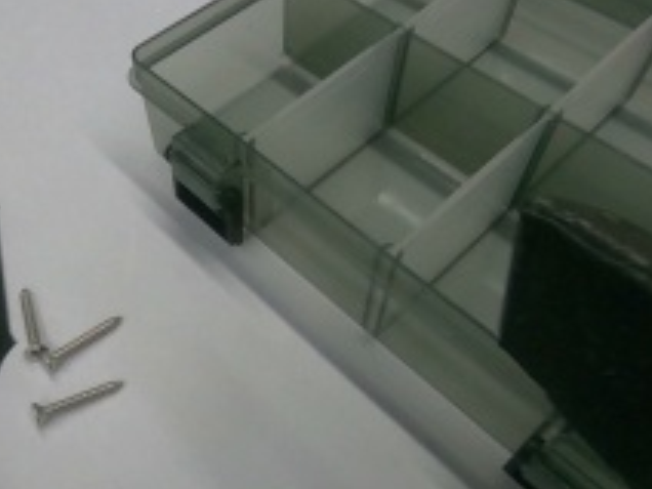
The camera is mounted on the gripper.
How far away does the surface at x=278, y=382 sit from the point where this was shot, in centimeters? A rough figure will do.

18

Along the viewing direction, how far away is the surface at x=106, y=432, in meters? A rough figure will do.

0.17

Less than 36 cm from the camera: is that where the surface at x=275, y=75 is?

yes

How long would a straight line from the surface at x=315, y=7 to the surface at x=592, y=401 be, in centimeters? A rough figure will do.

16

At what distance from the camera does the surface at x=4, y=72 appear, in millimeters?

239

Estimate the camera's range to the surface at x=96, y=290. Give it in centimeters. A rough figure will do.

19

